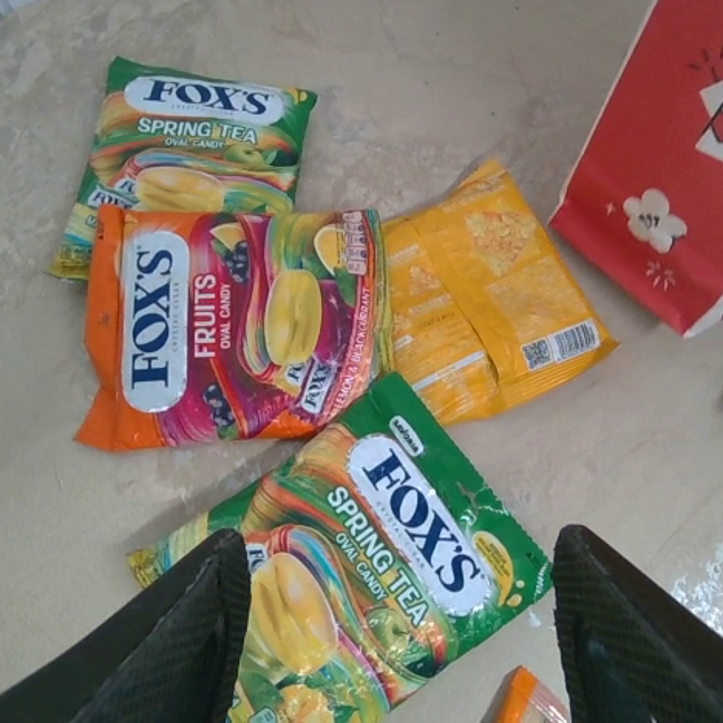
1. Suppose the gripper picks items starting from the bottom of the frame and working up. Which of the orange-yellow packet at (496, 325) or the green packet at (390, 561) does it pick second?
a) the orange-yellow packet
b) the green packet
a)
2. If the image centre were the origin and the x-axis pointed left, would the orange-yellow packet at (496, 325)'s x value be positive or negative?
a) positive
b) negative
b)
3. With image rows numbered from the top starting at zero, is the row number of the green packet at (390, 561) smaller than that of the orange-yellow packet at (496, 325)?
a) no
b) yes
a)
4. For someone standing in front of the camera and facing it, is the orange-yellow packet at (496, 325) to their right or left?
a) left
b) right
a)
5. If the photo were rotated a quarter turn counterclockwise, would the green candy bag at (184, 142) end up nearer the top or bottom?
a) top
b) bottom
b)
